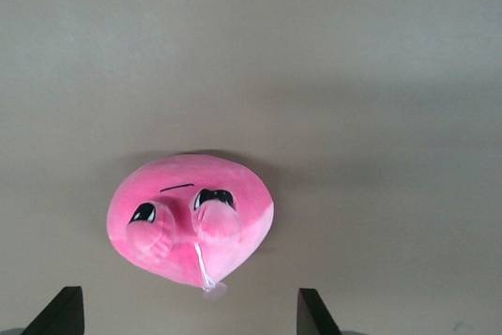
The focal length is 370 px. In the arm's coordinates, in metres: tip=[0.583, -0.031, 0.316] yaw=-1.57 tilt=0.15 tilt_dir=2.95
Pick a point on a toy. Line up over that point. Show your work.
Toy: at (198, 215)
Spot straight below the gripper: (206, 201)
Offset right in the image ≈ -0.007 m
Offset up in the image ≈ -0.011 m
Image right, in the arm's axes = (cos(yaw), sin(yaw)) = (cos(-1.57), sin(-1.57)) = (0.001, -1.000)
Image up, in the arm's axes = (-sin(yaw), cos(yaw)) = (1.000, 0.001)
Move = offset right × image right + offset up × image up = -0.007 × (0.001, -1.000) + (-0.011) × (1.000, 0.001) = (-0.011, 0.007) m
Goal = tip + move = (0.583, -0.031) + (-0.011, 0.007) = (0.572, -0.024) m
Distance to move = √((-0.011)² + 0.007²) = 0.013 m
Lined up before the move (within 0.02 m)? 0.013 < 0.02, so yes
